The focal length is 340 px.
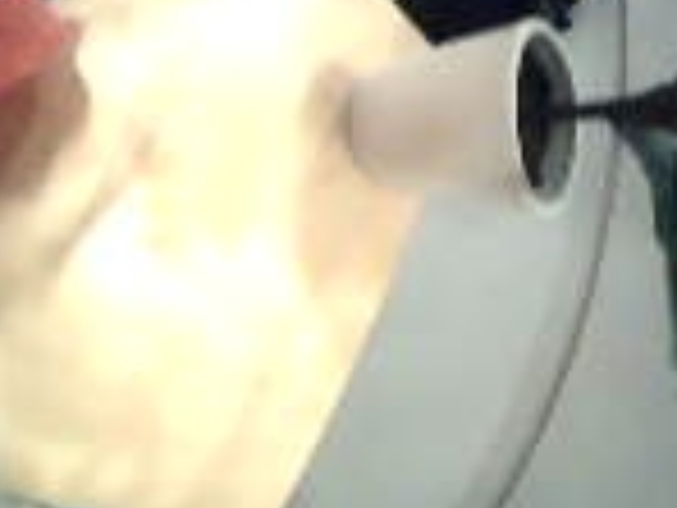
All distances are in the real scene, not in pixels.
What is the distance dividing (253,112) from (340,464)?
101.2cm

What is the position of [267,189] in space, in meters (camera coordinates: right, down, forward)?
(-0.075, -0.065, 0.352)

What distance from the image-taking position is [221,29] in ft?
0.905

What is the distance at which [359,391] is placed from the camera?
39.77 inches

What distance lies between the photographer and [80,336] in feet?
0.923

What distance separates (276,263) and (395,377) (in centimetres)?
68.6

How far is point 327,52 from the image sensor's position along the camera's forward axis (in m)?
0.346

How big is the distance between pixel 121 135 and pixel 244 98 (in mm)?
124

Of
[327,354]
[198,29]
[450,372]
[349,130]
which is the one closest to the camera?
[198,29]

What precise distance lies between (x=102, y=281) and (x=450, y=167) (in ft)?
1.084

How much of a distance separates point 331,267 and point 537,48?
341mm

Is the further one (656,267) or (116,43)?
(656,267)

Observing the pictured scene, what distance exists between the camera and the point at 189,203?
311 millimetres

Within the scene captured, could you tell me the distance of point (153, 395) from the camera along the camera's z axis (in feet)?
1.101

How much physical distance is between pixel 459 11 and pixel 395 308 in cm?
98.4

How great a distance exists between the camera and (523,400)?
27.17 inches

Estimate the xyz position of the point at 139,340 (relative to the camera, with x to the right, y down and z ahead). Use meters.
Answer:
(-0.191, 0.093, 0.315)

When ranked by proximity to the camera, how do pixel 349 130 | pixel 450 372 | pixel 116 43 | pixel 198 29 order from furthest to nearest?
pixel 450 372 > pixel 349 130 > pixel 198 29 > pixel 116 43

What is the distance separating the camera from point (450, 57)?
10.72 inches

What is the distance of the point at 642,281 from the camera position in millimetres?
564

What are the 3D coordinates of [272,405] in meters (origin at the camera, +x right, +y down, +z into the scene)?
(-0.081, 0.190, 0.424)

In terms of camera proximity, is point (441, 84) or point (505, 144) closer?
point (505, 144)

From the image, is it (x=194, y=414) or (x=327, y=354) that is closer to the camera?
(x=194, y=414)
